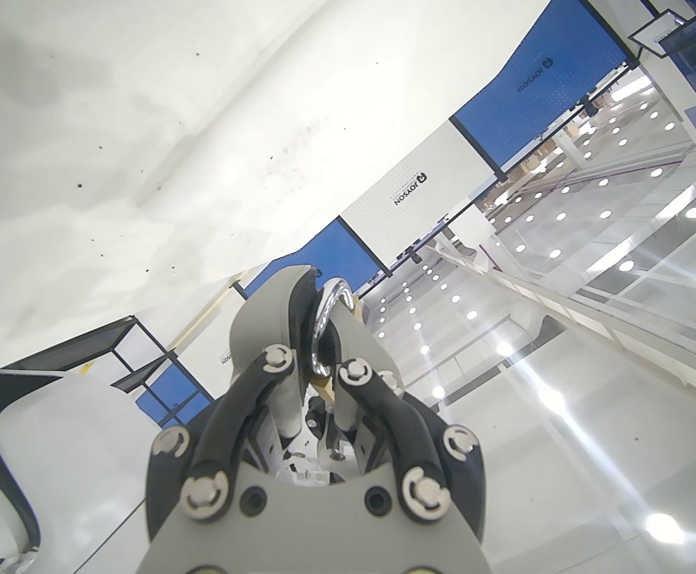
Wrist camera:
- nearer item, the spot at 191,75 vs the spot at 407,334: spot at 191,75
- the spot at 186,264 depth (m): 0.27
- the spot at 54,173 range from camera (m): 0.10
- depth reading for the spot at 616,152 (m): 6.33
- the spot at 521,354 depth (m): 7.49
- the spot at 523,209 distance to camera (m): 8.61
